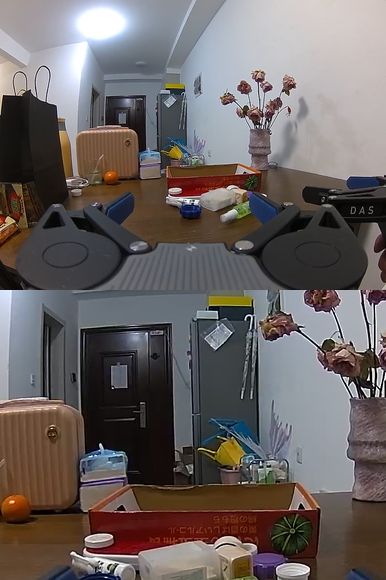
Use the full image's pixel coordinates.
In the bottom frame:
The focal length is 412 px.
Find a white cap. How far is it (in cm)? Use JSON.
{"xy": [293, 575], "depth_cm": 45.8}
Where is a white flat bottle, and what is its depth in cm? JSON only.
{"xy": [179, 566], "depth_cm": 45.2}
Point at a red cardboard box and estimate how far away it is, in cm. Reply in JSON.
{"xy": [207, 521], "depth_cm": 55.5}
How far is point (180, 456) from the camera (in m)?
4.807
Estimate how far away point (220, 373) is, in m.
3.360
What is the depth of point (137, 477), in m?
4.930
